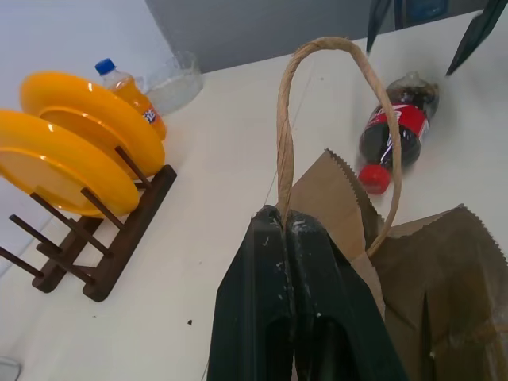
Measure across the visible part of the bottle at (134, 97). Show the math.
Physical size ≈ 14.0 cm
Endpoints: (98, 63), (164, 124)
Apparent size = √((164 − 98)² + (124 − 63)²) = 90 px
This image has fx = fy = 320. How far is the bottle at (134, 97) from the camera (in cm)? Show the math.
Depth = focal length × physical size / apparent size = 320 × 14.0 / 90 = 49.8 cm
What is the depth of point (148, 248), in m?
0.393
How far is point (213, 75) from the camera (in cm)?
69.3
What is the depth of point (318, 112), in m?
0.443
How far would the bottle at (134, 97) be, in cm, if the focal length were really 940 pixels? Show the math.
Depth = focal length × physical size / apparent size = 940 × 14.0 / 90 = 146.2 cm
